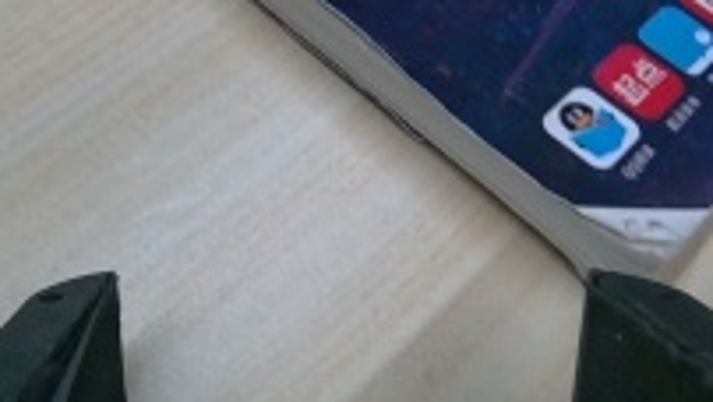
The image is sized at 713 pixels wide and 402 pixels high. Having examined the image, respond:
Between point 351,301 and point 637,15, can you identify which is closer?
point 351,301

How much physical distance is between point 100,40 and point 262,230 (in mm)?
46

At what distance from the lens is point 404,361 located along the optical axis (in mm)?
114

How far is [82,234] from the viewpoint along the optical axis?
0.377ft

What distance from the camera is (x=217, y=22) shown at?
14.0 cm

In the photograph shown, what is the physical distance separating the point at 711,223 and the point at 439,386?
59 mm

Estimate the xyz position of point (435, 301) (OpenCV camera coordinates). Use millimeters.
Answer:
(12, 16, 120)

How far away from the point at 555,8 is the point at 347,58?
0.04m

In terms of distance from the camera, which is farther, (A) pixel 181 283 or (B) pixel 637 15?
(B) pixel 637 15

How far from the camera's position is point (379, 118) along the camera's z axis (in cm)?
13.5

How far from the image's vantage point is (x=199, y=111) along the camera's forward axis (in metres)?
0.13

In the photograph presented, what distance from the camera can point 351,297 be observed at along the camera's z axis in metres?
0.12

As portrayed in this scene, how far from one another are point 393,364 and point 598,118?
5.3 centimetres

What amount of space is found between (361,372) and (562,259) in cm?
4.0

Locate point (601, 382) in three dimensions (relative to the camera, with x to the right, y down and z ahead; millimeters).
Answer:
(27, 21, 87)

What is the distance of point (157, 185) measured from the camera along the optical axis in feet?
0.40

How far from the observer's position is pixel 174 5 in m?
0.14

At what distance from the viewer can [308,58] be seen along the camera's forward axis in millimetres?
139

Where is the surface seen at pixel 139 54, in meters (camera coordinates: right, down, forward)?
(-0.038, -0.025, 0.133)

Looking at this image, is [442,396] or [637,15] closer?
[442,396]
